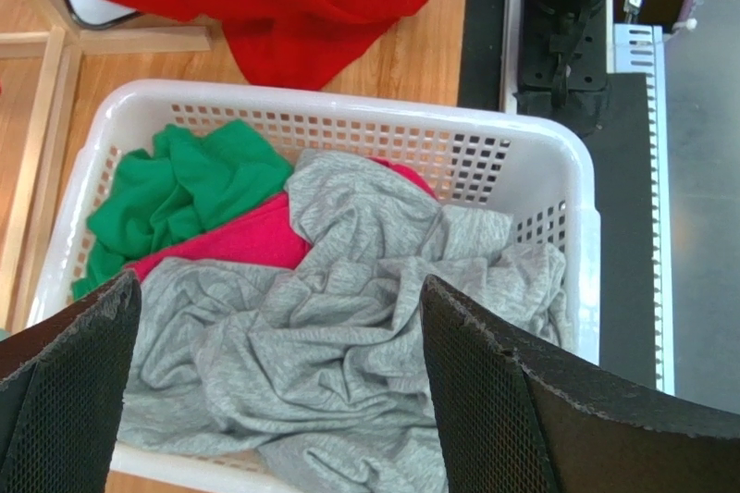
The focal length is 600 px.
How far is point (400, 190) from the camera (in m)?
0.429
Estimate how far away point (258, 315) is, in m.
0.370
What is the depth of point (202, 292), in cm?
40.2
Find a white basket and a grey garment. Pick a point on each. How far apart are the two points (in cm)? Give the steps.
White basket: pixel (498, 161), depth ≈ 43.0 cm
Grey garment: pixel (279, 367), depth ≈ 35.2 cm
Gap in the image plane ≈ 20.2 cm
Depth gap = 43.0 − 35.2 = 7.8 cm
Total distance = √(gap in the image plane² + depth gap²) = √(20.2² + 7.8²) = 21.7 cm
